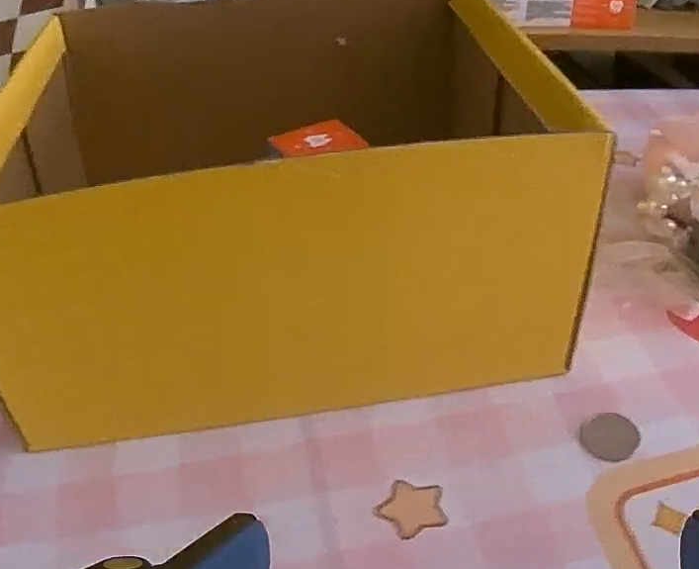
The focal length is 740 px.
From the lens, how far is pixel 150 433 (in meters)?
0.295

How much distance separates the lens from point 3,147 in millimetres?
289

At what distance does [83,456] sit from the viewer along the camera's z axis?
0.290 m

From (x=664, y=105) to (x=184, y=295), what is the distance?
42.7 centimetres

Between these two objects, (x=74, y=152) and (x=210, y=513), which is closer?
(x=210, y=513)

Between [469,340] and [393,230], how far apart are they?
6.5 cm

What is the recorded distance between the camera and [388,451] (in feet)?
0.936

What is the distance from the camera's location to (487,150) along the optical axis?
0.767 feet

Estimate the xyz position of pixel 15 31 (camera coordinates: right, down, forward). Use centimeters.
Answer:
(-21.5, -15.9, 41.3)

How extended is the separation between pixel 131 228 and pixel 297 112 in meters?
0.224

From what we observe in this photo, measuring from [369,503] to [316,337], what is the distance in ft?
0.211

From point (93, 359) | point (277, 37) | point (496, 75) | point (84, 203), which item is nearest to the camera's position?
point (84, 203)

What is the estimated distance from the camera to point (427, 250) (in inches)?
10.09

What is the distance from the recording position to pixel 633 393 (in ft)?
0.983

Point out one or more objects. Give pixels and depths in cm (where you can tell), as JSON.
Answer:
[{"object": "small orange box", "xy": [316, 139]}, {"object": "open yellow cardboard box", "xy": [276, 264], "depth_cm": 25.1}, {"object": "coin", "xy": [611, 436], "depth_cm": 28.1}]

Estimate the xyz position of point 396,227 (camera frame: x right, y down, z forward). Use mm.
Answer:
(16, -19, 248)

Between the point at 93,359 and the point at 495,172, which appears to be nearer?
the point at 495,172

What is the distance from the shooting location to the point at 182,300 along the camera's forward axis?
0.835 feet
